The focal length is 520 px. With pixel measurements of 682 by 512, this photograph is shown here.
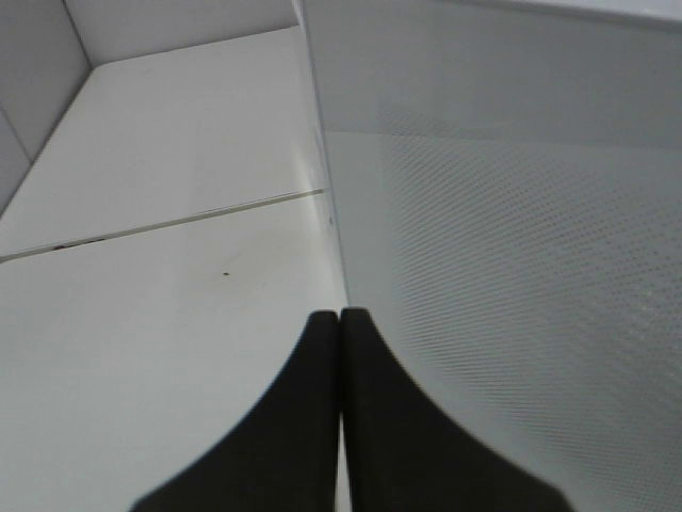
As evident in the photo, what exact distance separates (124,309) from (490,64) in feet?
1.31

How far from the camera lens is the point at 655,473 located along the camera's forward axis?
7.60 inches

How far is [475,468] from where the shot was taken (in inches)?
2.46

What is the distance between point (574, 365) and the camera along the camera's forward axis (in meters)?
0.20

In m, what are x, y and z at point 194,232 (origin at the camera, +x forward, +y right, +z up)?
(0.550, -0.151, 0.001)

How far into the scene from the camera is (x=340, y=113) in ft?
0.80

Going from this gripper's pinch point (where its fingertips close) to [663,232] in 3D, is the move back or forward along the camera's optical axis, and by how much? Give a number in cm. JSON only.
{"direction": "forward", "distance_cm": 2.9}

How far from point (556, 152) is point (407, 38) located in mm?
66

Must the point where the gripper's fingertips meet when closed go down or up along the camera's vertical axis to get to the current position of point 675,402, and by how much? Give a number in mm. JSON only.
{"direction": "down", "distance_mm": 23}

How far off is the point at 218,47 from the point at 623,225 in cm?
103.2

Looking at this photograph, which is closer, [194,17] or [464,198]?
[464,198]

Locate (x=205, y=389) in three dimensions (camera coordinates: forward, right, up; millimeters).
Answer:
(381, -96, -113)

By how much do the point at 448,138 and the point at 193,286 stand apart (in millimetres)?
339

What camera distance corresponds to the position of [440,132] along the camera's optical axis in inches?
7.92

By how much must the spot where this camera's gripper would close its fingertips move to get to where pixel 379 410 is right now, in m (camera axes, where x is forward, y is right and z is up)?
(-0.042, 0.006, 0.005)

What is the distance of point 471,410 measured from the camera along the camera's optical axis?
0.28m

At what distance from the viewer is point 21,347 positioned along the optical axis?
1.466 ft

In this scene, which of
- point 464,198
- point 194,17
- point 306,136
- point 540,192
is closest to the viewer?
point 540,192

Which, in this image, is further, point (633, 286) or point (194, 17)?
point (194, 17)

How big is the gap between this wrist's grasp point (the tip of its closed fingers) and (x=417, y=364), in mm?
197

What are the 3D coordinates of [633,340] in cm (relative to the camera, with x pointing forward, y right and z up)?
(17.5, 9.7, -3.6)

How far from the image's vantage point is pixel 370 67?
0.21 meters

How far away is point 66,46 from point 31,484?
32.55 inches

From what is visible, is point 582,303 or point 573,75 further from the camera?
point 582,303

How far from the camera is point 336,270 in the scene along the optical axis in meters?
0.47

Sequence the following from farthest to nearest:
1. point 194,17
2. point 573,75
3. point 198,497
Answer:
point 194,17 → point 573,75 → point 198,497

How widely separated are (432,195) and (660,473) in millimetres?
132
